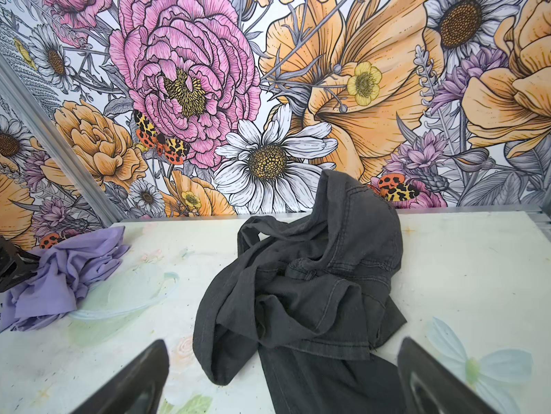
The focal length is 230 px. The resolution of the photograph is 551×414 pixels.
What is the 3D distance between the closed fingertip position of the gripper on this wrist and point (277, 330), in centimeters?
22.9

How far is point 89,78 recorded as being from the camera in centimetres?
58.7

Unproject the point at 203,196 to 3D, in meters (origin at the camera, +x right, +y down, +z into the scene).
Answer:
(-0.214, -0.026, 0.696)

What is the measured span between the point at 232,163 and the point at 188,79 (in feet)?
0.624

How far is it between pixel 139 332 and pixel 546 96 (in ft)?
2.564

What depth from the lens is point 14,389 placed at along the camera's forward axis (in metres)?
0.400

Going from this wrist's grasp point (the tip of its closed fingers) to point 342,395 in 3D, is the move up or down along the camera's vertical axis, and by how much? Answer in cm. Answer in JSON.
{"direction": "down", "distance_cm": 15.0}

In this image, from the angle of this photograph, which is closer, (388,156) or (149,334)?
(149,334)

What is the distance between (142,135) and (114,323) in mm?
430

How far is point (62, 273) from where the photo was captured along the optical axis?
1.721ft

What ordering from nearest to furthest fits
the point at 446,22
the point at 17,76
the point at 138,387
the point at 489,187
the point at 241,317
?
the point at 138,387, the point at 241,317, the point at 446,22, the point at 489,187, the point at 17,76

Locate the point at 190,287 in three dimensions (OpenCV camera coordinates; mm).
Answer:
(-176, 159, 482)

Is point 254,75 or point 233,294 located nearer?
point 233,294

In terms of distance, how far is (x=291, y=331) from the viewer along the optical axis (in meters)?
0.282

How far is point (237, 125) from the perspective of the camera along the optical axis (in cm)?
53.9

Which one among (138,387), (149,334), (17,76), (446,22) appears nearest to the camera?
(138,387)

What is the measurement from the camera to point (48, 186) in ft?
2.317

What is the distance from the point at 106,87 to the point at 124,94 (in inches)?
1.76

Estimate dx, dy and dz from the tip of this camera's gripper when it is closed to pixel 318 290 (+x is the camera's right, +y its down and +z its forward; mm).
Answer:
(56, 49, 209)

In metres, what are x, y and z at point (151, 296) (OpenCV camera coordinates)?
(-0.264, 0.180, 0.493)

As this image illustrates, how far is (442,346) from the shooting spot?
0.933 feet

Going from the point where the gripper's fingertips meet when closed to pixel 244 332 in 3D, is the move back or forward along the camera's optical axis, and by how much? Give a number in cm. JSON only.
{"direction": "forward", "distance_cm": 20.8}

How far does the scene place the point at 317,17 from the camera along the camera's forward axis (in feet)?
1.299

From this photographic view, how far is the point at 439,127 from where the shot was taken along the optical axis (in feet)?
1.398

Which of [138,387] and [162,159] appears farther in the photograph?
[162,159]

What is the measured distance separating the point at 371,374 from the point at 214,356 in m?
0.198

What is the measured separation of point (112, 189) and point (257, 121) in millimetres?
591
